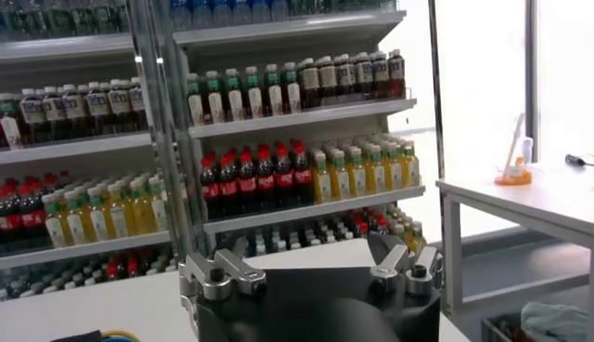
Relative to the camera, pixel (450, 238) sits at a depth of one hundred five centimetres.
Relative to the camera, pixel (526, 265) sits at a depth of one hundred eighty-seven centimetres.
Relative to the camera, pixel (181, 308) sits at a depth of forty-nine centimetres.
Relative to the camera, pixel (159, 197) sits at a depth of one hundred twelve centimetres.
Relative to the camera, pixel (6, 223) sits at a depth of one hundred four centimetres.
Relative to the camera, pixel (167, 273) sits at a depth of sixty-one centimetres.
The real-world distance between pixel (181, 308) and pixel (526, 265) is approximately two hundred twelve centimetres.
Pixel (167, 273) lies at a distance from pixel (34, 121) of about eighty-eight centimetres.
